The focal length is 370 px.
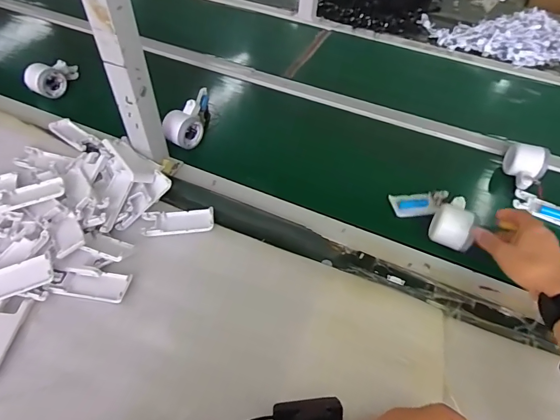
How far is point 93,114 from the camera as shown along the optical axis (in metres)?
0.813

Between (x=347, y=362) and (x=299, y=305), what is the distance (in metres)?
0.093

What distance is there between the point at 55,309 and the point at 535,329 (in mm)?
617

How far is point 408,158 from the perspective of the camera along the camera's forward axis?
83.2 cm

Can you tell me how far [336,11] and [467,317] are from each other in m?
0.926

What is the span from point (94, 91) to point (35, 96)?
11.2 cm

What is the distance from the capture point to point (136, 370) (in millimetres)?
461

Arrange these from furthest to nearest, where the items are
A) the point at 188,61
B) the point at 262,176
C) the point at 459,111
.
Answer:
the point at 459,111 > the point at 262,176 > the point at 188,61

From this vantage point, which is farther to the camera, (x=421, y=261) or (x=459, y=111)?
(x=459, y=111)

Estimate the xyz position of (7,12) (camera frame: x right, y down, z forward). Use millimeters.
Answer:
(-1472, -1065, 1985)

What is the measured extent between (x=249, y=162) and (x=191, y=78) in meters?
0.202

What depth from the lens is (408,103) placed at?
4.864ft

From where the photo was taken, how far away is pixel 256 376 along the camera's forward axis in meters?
0.461

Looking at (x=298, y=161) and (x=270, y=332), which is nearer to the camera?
(x=270, y=332)

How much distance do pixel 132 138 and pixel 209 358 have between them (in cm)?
34.9

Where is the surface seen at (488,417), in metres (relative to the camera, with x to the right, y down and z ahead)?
(0.228, 0.227, 0.407)

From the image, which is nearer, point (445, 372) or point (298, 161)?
point (445, 372)

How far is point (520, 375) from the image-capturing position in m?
0.435

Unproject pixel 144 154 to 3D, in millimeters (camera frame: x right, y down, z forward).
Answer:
(-218, -89, 595)

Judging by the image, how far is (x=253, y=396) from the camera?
45.3 centimetres

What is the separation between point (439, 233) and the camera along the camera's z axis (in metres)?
0.541

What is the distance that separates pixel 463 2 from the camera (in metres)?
1.159

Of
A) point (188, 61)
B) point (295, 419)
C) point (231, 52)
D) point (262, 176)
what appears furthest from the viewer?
point (231, 52)
